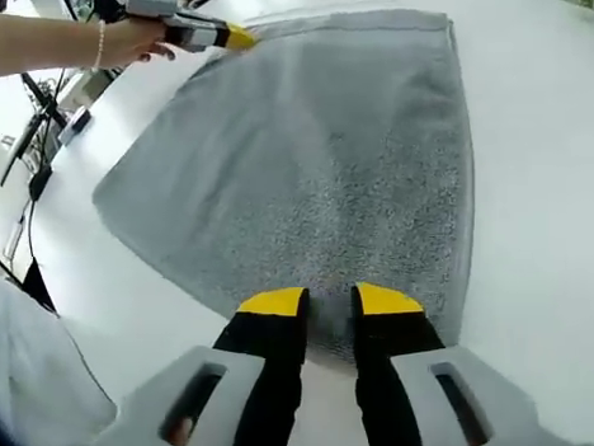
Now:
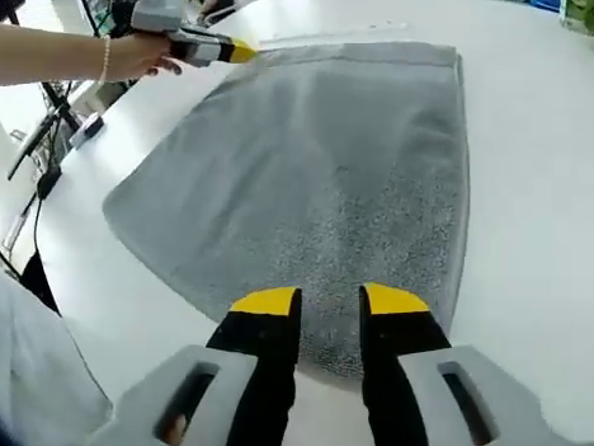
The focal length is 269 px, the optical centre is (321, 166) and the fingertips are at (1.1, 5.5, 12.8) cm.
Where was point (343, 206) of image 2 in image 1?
[339, 175]
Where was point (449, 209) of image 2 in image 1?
[454, 171]
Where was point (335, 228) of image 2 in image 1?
[333, 197]
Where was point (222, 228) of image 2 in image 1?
[211, 211]
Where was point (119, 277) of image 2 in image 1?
[113, 272]
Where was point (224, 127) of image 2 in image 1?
[210, 105]
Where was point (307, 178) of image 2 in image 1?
[299, 148]
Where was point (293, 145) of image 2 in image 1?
[282, 118]
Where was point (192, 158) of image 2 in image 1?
[179, 140]
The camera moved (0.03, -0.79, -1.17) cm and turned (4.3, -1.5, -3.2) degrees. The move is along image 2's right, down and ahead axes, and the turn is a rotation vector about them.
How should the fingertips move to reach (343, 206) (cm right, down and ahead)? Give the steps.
In image 1: (339, 175)
Lens distortion: small
Without the rotation = (339, 175) rotated by (-4.3, 1.5, 3.2) degrees = (345, 197)
Parallax in y = 197 − 206 = -9 px, too small to triangulate
Depth ≈ 17.8 cm
Right of the camera = (x − centre x) × depth / focal length = (343 − 321) × 17.8 / 269 = 1.5 cm
Down from the camera = (y − centre y) × depth / focal length = (206 − 166) × 17.8 / 269 = 2.6 cm
From the fingertips = (right, down, depth) − fingertips = (1.5, 2.6, 17.8) − (1.1, 5.5, 12.8) = (0.4, -2.9, 5.0) cm
Between the fingers? no
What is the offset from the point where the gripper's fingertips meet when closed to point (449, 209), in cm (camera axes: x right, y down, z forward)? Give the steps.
In image 1: (454, 171)
Lens distortion: too large to triangulate
Depth ≈ 15.6 cm
Right of the camera ≈ 8.2 cm
Down from the camera ≈ 2.7 cm
From the fingertips = (right, down, depth) − fingertips = (8.2, 2.7, 15.6) − (1.1, 5.5, 12.8) = (7.1, -2.8, 2.8) cm
Between the fingers? no
